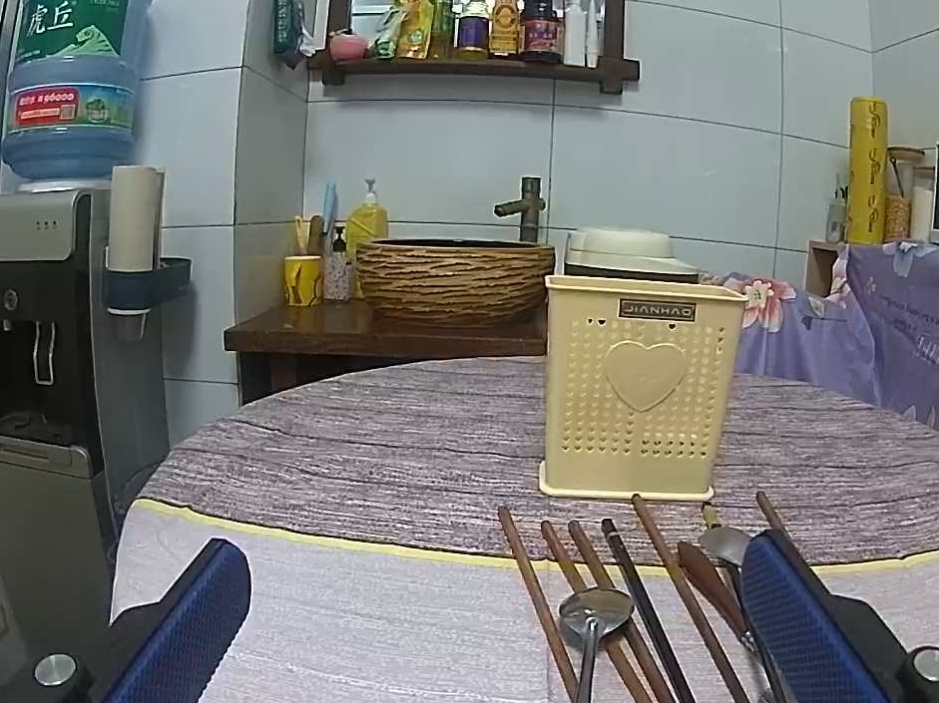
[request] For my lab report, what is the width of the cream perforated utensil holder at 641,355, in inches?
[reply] Just about 5 inches.
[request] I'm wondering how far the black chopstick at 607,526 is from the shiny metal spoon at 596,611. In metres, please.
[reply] Estimated: 0.11 metres.
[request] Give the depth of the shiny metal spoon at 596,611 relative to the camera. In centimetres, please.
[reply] That's 29 centimetres.
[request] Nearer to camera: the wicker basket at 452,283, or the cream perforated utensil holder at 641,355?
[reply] the cream perforated utensil holder
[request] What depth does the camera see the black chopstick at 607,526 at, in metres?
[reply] 0.39 metres, roughly.
